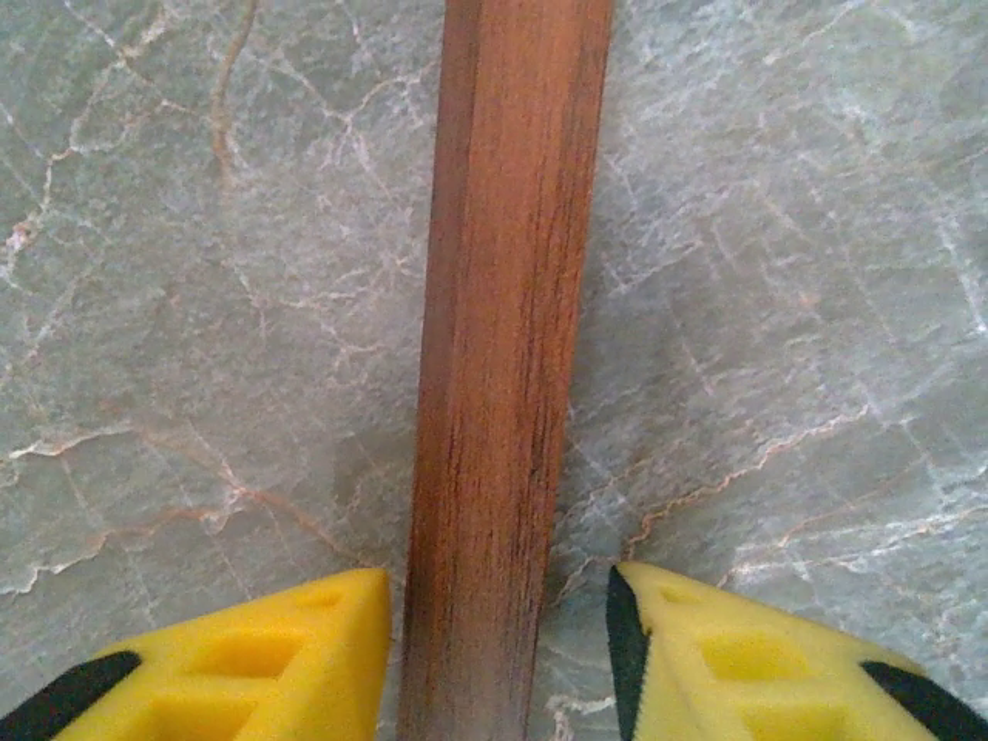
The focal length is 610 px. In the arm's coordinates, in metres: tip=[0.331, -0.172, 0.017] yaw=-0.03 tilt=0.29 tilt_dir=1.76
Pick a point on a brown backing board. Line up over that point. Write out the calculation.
Brown backing board: pixel (522, 60)
Spot straight below the gripper: (494, 596)
Offset right in the image ≈ 0.005 m
Offset up in the image ≈ 0.074 m
Image right, in the arm's axes = (cos(yaw), sin(yaw)) = (cos(-0.03), sin(-0.03)) = (1.000, -0.030)
Image up, in the arm's axes = (-sin(yaw), cos(yaw)) = (0.030, 1.000)
Move = offset right × image right + offset up × image up = 0.005 × (1.000, -0.030) + 0.074 × (0.030, 1.000) = (0.007, 0.074) m
New position = tip + move = (0.331, -0.172) + (0.007, 0.074) = (0.338, -0.098) m
Distance to move = √(0.007² + 0.074²) = 0.074 m
Lined up before the move (within 0.02 m)? 0.074 ≥ 0.02, so no
